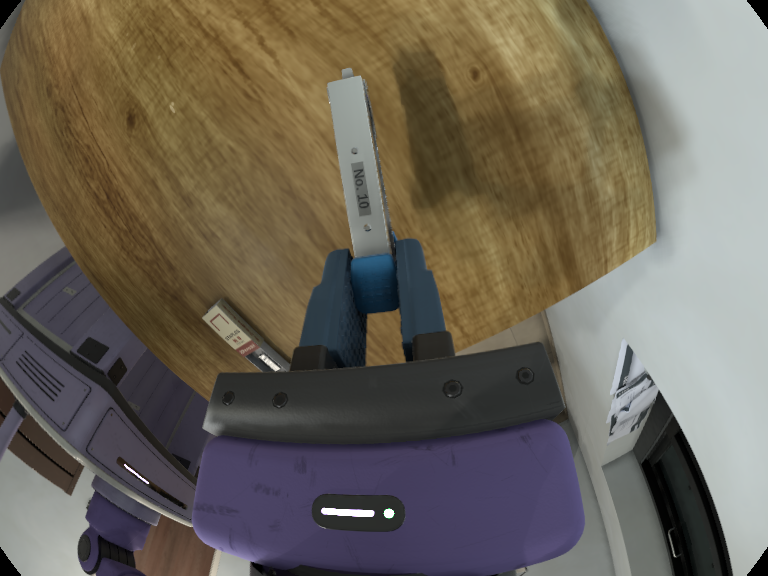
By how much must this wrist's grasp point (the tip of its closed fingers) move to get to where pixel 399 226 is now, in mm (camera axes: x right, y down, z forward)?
(13, -38, 64)

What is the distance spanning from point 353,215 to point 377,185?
1.5 cm

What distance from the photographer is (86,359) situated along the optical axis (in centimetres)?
27.2

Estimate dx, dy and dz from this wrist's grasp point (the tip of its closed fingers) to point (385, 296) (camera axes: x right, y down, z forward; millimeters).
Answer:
(2, 9, -19)

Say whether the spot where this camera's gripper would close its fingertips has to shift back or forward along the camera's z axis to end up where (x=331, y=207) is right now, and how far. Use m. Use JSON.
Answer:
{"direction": "forward", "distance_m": 0.057}

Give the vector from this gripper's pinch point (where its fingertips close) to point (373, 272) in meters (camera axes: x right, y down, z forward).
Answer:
(-0.002, 0.000, -0.022)

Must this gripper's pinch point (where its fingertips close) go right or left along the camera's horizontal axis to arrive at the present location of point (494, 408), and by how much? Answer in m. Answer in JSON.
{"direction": "right", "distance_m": 0.026}

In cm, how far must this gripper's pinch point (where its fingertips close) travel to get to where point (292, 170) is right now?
10.6

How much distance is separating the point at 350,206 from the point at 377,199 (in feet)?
0.037

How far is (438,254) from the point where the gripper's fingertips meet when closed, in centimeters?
8.8

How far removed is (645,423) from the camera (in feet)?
1.925

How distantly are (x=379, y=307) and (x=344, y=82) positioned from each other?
3.79 inches

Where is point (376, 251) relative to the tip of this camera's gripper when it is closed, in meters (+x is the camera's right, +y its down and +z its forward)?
(-0.001, -0.009, -0.019)

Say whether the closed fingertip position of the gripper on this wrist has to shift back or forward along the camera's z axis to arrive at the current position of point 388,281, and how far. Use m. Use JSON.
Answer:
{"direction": "back", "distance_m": 0.022}

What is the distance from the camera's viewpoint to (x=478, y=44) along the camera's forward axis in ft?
0.400

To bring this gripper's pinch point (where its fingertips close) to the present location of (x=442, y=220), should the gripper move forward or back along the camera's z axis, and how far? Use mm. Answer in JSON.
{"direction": "forward", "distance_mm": 60}

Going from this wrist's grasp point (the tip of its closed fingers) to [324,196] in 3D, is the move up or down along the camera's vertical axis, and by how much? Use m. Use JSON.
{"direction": "up", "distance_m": 0.058}

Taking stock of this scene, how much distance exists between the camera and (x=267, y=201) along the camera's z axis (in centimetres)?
18.6

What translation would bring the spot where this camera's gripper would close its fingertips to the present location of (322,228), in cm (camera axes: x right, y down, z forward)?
(-4.3, -3.7, 6.6)

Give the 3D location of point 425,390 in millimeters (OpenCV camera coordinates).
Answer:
(10, 24, 61)
